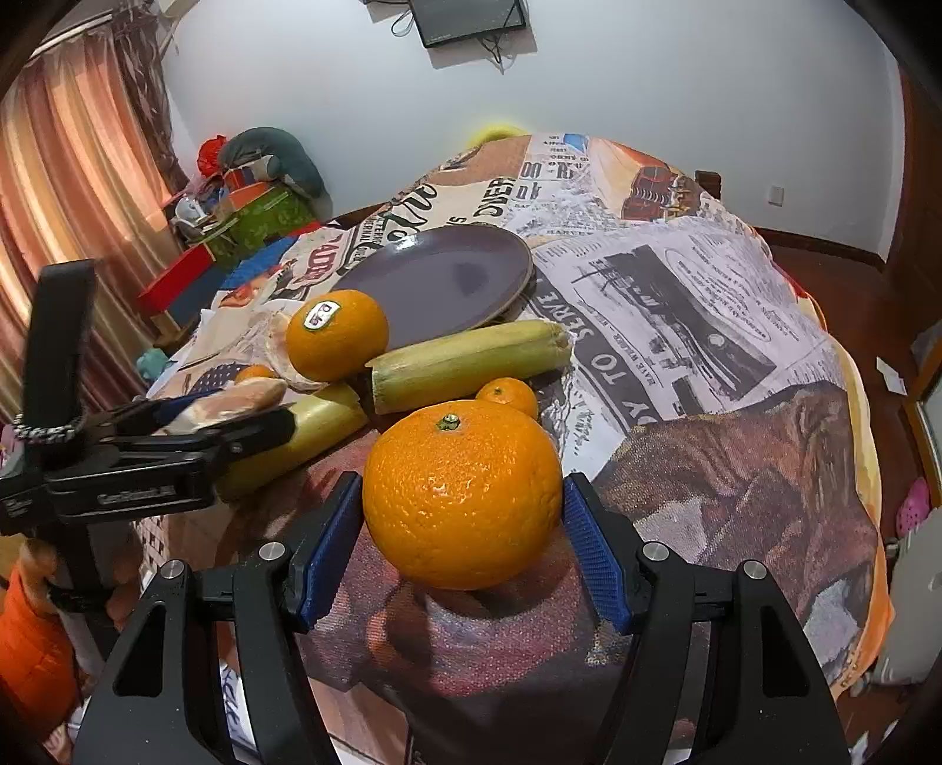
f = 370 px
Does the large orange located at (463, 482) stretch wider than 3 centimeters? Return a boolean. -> true
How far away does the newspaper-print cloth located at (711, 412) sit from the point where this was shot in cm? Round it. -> 18
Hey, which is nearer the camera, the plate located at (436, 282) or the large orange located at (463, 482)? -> large orange
